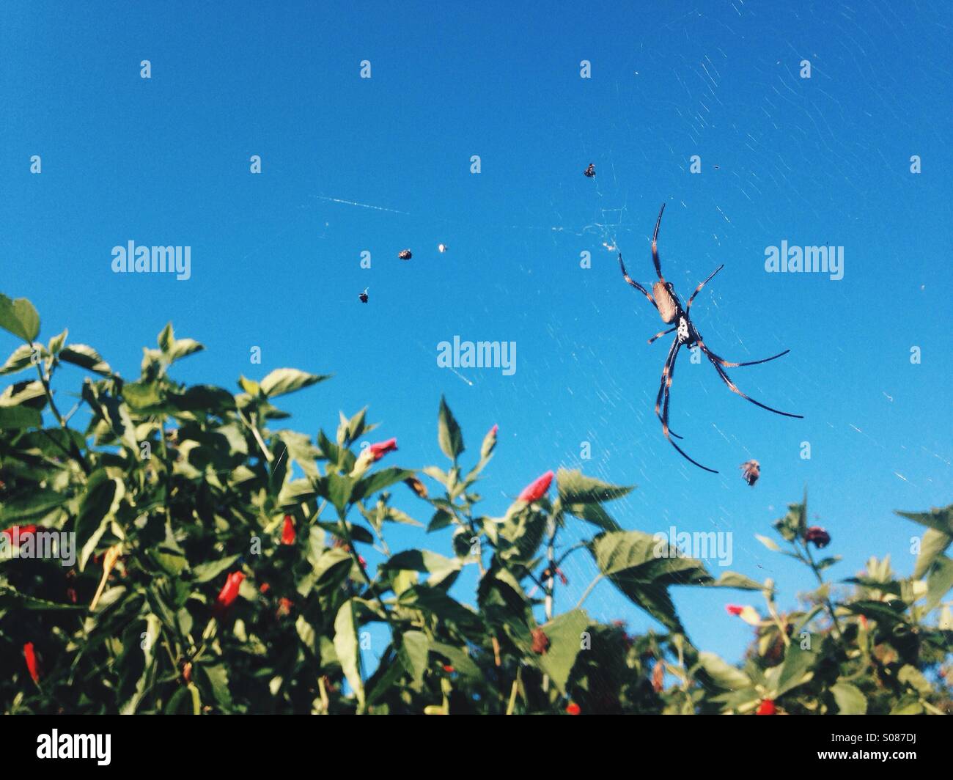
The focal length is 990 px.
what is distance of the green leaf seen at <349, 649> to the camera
~60 centimetres.
